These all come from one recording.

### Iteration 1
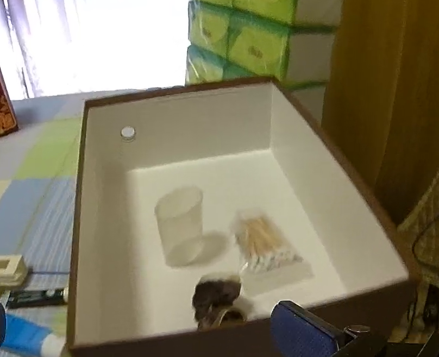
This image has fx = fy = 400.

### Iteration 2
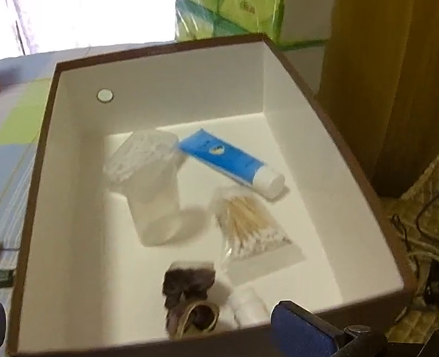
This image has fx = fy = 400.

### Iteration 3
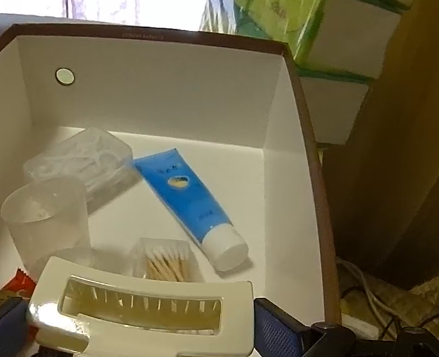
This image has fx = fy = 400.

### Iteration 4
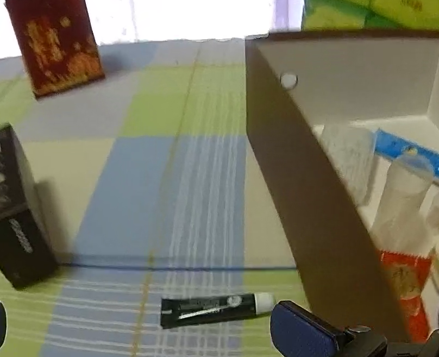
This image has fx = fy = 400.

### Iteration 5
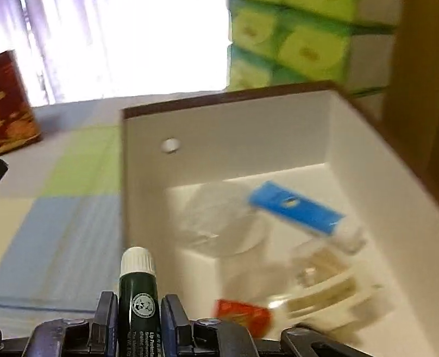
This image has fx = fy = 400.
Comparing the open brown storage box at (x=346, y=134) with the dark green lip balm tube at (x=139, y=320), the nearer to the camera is the dark green lip balm tube.
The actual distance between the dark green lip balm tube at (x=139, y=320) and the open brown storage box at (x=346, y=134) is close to three hundred seventy-three millimetres.
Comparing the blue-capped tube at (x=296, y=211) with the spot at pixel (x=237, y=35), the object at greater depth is the spot at pixel (x=237, y=35).
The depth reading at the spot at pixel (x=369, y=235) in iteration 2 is two hundred seventy-seven millimetres.
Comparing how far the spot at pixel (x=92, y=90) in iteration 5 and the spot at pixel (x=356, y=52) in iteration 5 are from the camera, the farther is the spot at pixel (x=92, y=90) in iteration 5.
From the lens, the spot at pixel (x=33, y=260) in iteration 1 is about four hundred twenty-five millimetres away.
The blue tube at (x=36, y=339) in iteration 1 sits three hundred sixteen millimetres from the camera.
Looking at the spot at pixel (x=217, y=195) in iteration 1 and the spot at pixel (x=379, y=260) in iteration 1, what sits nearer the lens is the spot at pixel (x=379, y=260) in iteration 1.
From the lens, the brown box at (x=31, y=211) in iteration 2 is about two hundred seventy millimetres away.
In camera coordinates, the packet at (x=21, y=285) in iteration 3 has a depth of two hundred forty millimetres.
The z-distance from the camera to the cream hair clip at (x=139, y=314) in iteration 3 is one hundred thirty-two millimetres.
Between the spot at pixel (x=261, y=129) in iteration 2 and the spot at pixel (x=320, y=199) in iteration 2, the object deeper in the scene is the spot at pixel (x=261, y=129) in iteration 2.
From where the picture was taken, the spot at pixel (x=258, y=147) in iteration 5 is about four hundred seventy-nine millimetres away.
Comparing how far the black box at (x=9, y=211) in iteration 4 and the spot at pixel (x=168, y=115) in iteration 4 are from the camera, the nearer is the black box at (x=9, y=211) in iteration 4.
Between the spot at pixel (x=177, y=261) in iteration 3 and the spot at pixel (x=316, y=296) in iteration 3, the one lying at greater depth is the spot at pixel (x=177, y=261) in iteration 3.
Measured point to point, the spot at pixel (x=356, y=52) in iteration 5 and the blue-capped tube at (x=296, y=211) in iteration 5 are one hundred ninety-nine millimetres apart.
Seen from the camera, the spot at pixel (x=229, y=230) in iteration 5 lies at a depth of four hundred twenty-nine millimetres.
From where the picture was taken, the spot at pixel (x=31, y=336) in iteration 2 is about two hundred twenty-one millimetres away.
